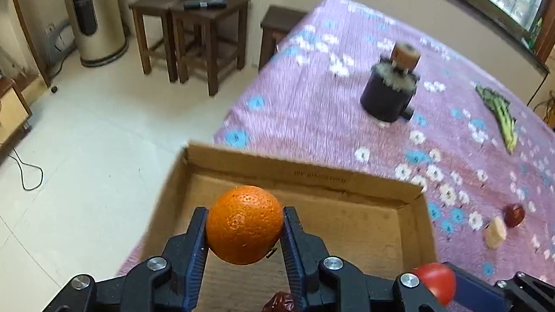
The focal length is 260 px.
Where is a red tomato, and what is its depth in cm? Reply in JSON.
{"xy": [438, 277], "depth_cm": 9.0}
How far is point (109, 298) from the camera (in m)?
0.06
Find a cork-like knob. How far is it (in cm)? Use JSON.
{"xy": [405, 57], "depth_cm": 23.5}
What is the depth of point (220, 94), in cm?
141.7
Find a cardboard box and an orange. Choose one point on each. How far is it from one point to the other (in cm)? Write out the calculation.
Cardboard box: pixel (372, 222), depth ≈ 19.8 cm
Orange: pixel (244, 225), depth ≈ 9.6 cm
Offset in the image plane ≈ 11.6 cm
Depth offset = 19.8 - 9.6 = 10.2 cm
Straight-line distance = sqrt(offset in the image plane^2 + depth offset^2) = sqrt(11.6^2 + 10.2^2) = 15.4 cm
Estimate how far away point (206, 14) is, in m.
1.05
